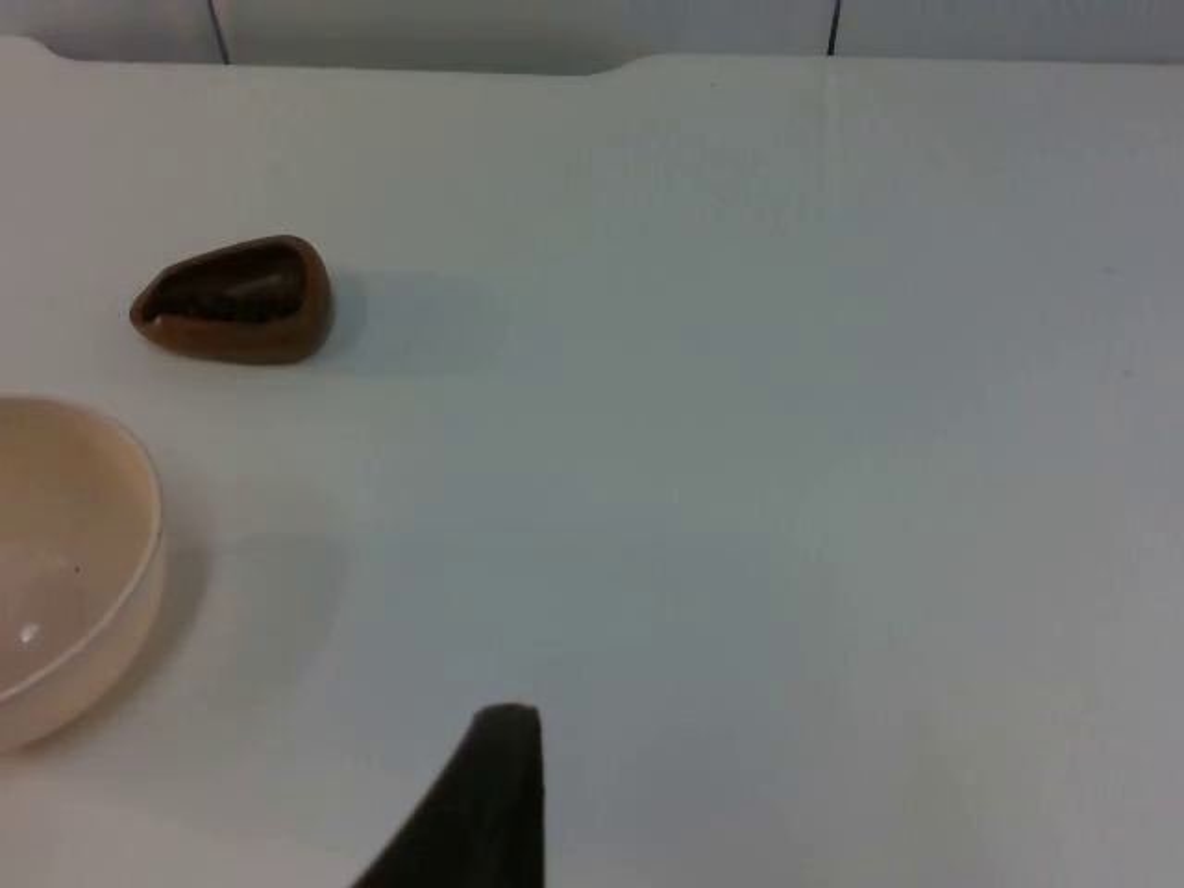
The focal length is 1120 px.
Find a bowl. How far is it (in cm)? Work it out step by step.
Location: (56, 576)
Edges: (83, 407), (83, 711)
Apparent span = 711 - 407 = 304 px
True span ≈ 11.5 cm
Depth = focal length · true span / apparent span = 1120 · 11.5 / 304 = 42.4 cm
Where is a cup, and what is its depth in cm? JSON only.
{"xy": [234, 302], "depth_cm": 55.2}
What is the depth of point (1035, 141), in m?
0.653
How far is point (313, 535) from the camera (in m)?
0.481
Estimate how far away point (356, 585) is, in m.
0.463
